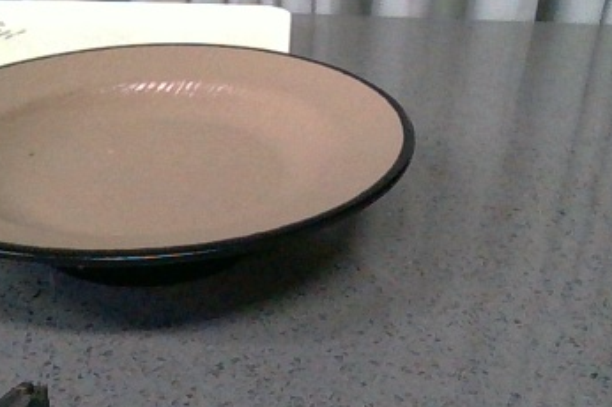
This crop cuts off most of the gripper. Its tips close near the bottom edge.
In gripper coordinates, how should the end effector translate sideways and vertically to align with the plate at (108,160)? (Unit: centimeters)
left: 8.4 cm, down: 6.5 cm
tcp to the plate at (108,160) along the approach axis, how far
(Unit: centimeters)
24.1 cm
